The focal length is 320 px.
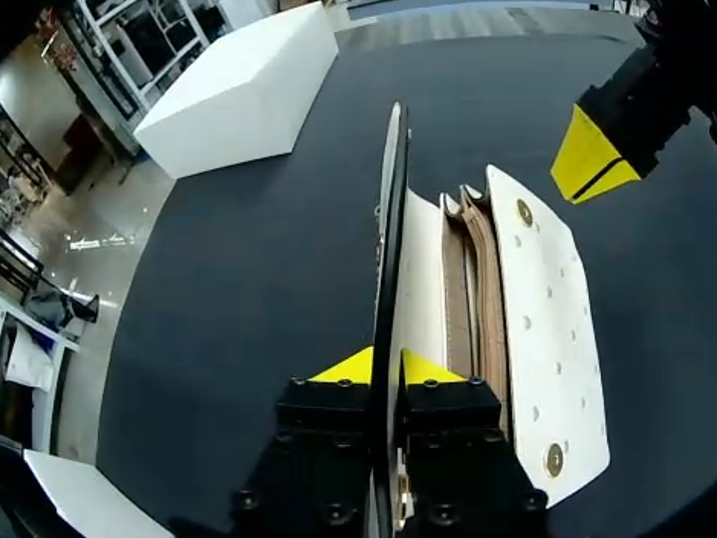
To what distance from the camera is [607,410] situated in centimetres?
20.5

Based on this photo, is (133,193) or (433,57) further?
(133,193)

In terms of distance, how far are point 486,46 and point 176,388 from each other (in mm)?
798

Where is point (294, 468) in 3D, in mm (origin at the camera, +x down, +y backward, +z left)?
(49, -67, 16)

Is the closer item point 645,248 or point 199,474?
point 645,248

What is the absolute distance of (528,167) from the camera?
1.135 feet

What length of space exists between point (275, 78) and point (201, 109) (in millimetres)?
131

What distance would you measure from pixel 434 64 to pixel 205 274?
54.1 cm

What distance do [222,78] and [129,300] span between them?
15.96 inches

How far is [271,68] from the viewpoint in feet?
1.373

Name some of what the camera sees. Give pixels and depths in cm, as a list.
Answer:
- white block (242,87): 39.1 cm

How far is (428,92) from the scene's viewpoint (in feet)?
1.548

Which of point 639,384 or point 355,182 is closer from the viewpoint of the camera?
point 639,384

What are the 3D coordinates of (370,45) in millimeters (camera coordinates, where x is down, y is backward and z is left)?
(-525, -632, -19)

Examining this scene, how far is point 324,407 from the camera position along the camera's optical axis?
8.2 cm

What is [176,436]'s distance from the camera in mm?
320

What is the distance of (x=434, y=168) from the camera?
0.388 m

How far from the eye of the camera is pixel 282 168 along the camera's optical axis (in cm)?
48.2
